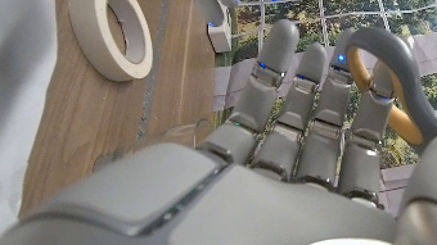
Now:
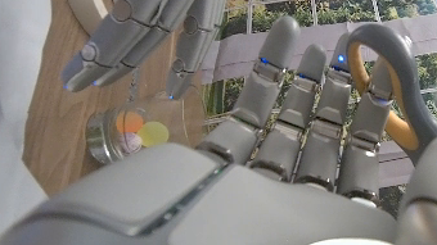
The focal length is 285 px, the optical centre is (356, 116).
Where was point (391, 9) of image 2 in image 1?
[402, 27]
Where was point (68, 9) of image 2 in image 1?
[76, 46]
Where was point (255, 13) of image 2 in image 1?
[265, 37]
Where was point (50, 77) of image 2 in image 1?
[54, 120]
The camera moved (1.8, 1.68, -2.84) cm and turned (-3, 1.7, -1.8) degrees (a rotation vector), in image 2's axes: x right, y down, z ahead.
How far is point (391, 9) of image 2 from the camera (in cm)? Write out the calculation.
In image 1: (402, 27)
Lens distortion: small, but non-square pixels can throw off triangulation
Depth: about 92.3 cm
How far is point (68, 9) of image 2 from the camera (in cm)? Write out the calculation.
In image 1: (76, 46)
Lens distortion: small, but non-square pixels can throw off triangulation
Depth: about 31.6 cm
